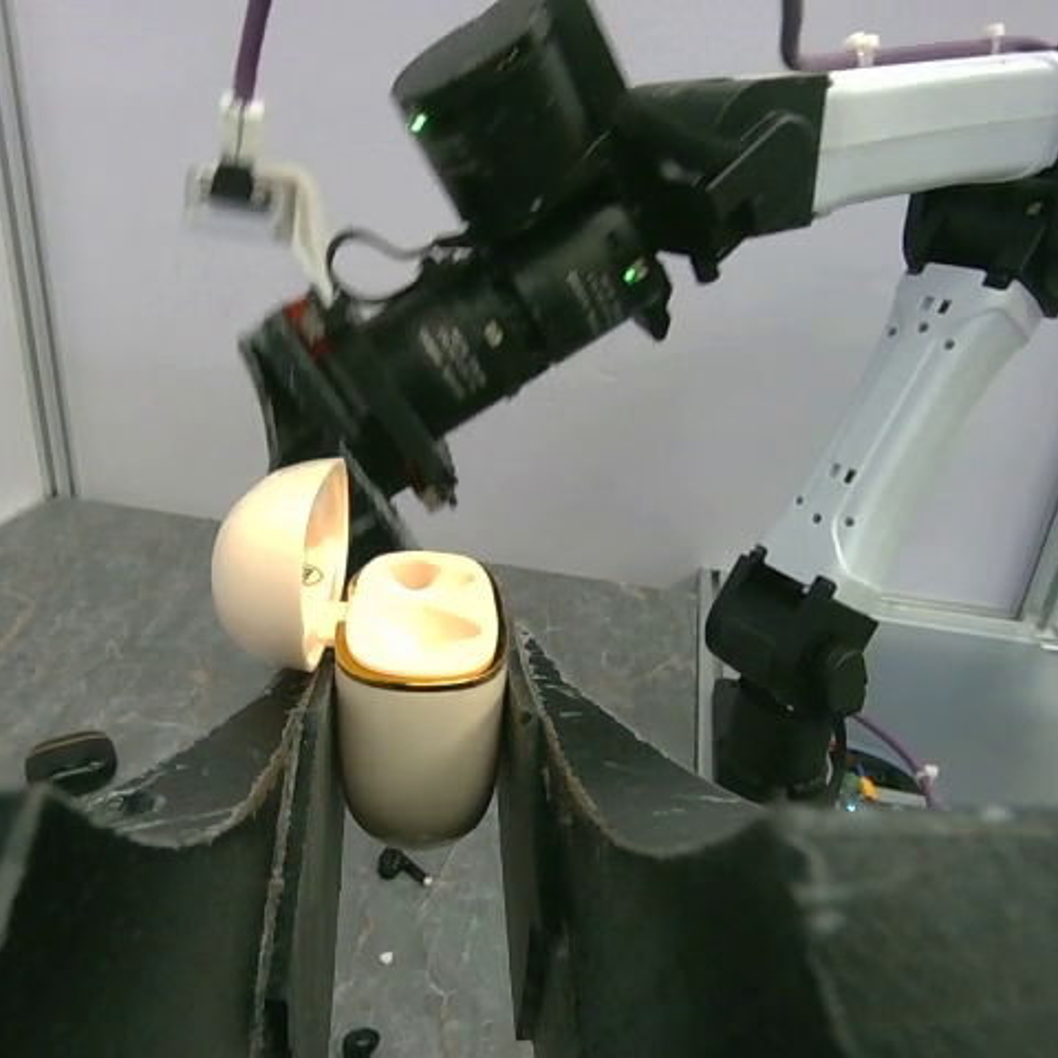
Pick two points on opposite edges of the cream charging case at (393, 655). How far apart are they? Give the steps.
Actual size ~ 5.1 cm
Edges: (271, 476), (490, 796)
Size in pixels = sqrt((490 - 271)**2 + (796 - 476)**2) = 388 px
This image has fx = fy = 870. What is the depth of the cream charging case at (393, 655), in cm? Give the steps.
Depth = focal length * actual size / size in pixels = 870 * 5.1 / 388 = 11.4 cm
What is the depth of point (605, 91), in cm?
29.2
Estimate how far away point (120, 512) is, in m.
0.934
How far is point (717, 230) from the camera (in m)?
0.311
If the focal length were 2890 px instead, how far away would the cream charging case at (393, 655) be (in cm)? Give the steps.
Depth = focal length * actual size / size in pixels = 2890 * 5.1 / 388 = 38.0 cm
